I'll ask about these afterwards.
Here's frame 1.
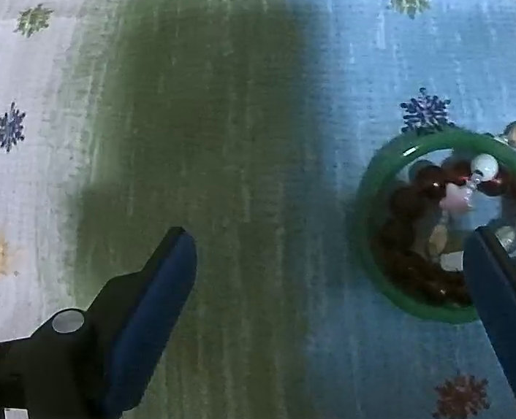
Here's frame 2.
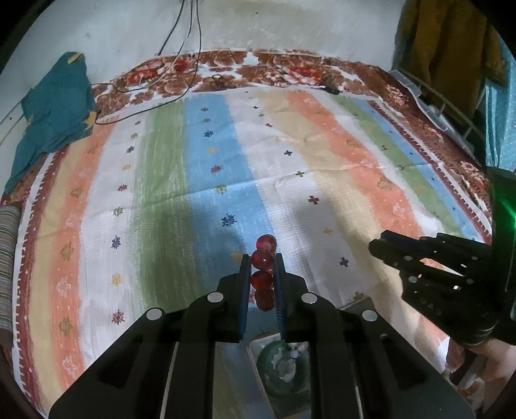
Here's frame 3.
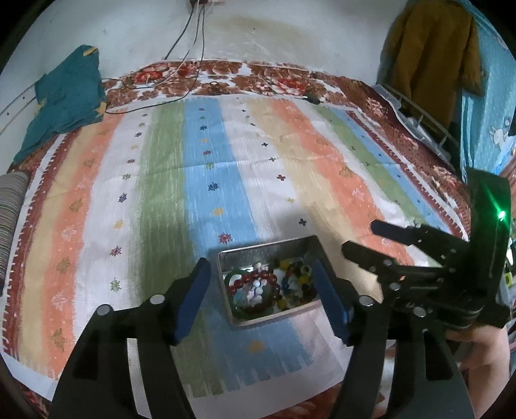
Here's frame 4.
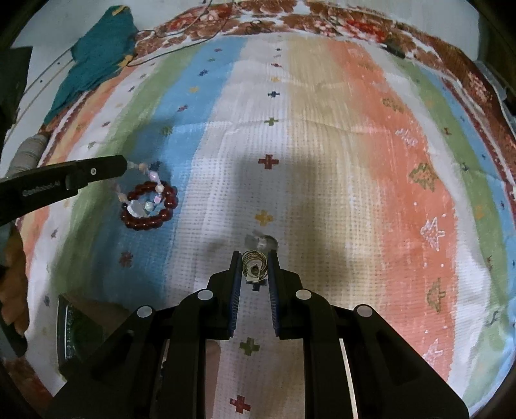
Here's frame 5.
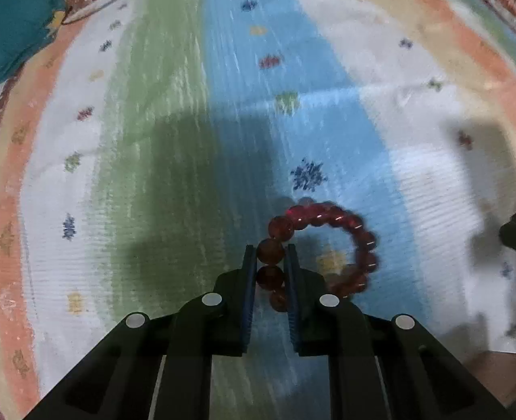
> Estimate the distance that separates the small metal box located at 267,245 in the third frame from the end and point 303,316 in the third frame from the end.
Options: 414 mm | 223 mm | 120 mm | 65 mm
120 mm
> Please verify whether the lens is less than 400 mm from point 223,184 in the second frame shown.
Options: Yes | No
Yes
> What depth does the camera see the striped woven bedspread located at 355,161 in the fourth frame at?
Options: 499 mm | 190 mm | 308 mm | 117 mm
190 mm
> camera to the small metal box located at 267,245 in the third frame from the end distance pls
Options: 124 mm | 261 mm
261 mm
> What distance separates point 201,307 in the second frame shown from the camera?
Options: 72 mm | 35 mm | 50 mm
72 mm
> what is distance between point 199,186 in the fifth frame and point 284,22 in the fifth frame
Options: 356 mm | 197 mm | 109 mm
197 mm
